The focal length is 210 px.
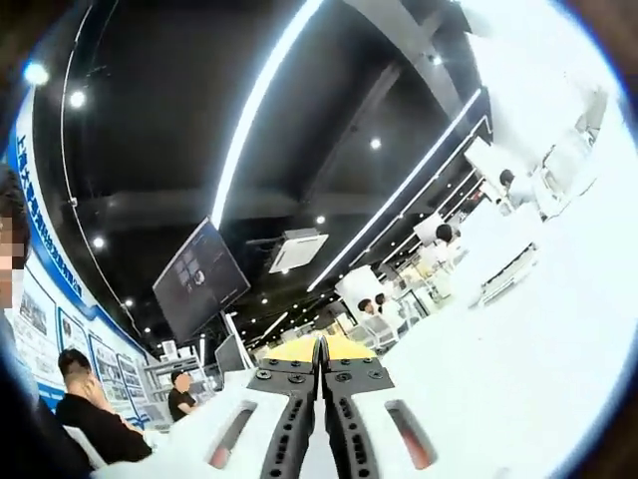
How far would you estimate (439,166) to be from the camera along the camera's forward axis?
176.01 inches

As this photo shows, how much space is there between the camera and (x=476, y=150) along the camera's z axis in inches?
157.34

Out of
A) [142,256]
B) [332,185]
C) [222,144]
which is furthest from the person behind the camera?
[332,185]

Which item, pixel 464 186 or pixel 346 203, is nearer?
pixel 346 203

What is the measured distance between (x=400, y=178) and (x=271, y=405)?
14.973 feet

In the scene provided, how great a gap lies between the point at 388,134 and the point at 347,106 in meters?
0.94

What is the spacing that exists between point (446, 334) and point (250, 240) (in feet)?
10.08

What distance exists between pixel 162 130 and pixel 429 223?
368.4 cm

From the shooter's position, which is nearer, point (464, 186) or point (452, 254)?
point (452, 254)

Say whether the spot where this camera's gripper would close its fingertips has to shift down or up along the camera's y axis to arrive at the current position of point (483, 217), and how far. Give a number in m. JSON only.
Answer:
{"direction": "up", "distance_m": 0.167}

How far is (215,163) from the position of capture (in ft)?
6.70

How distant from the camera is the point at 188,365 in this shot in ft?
11.14

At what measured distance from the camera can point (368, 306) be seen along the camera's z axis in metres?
3.29

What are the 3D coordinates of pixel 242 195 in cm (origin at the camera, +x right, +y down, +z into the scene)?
(-103.6, -63.3, 263.6)

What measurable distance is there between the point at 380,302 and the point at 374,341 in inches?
26.71

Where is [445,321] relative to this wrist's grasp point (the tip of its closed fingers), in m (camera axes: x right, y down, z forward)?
(0.471, 0.252, 0.536)

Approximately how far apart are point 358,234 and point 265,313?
3.04 m

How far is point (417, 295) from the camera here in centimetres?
357.8

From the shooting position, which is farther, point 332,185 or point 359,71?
point 332,185

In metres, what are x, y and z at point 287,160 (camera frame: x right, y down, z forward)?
(-0.430, -1.092, 2.621)

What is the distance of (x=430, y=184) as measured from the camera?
491.2 centimetres

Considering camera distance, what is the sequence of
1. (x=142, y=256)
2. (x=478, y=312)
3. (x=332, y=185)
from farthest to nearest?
(x=332, y=185) → (x=142, y=256) → (x=478, y=312)

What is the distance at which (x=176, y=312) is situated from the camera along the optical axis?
82.7 cm

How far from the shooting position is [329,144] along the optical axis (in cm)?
267.2

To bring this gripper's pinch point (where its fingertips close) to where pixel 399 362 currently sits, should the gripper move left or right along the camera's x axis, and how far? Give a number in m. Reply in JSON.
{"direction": "right", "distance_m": 0.255}

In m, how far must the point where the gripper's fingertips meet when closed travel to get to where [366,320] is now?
3.39

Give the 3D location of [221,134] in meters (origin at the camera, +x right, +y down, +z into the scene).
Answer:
(-1.037, -1.141, 1.830)
